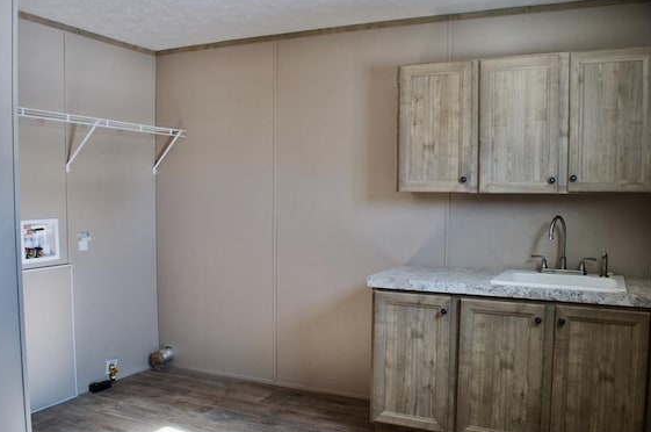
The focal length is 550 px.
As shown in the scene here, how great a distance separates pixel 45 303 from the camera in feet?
11.6

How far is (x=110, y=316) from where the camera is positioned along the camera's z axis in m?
4.01

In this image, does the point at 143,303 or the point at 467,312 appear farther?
the point at 143,303

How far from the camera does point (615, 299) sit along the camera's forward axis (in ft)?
8.15

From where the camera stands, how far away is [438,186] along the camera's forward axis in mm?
3127

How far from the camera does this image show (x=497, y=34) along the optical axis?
3.26 metres

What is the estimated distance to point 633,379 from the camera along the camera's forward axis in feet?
8.17

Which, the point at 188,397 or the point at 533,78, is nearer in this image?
the point at 533,78

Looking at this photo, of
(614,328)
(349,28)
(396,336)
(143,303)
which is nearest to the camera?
(614,328)

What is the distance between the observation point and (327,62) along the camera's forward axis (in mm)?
3732

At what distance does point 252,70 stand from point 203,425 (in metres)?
2.42

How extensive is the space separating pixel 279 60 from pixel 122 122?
46.6 inches

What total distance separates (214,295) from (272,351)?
25.0 inches

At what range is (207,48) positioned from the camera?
13.7 feet

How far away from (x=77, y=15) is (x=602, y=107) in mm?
3083

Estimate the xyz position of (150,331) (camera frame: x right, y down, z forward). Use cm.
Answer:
(-138, 91, 437)

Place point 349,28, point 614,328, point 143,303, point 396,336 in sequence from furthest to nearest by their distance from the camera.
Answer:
point 143,303, point 349,28, point 396,336, point 614,328

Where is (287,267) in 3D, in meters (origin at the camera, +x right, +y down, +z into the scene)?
(-0.27, 0.37, 3.92)

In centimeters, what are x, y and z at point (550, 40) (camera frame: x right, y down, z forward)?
(128, -100, 313)

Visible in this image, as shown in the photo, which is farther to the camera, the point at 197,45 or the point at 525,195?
the point at 197,45

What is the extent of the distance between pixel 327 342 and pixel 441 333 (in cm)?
113

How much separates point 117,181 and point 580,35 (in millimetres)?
3204

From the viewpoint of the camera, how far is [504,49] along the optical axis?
324 centimetres
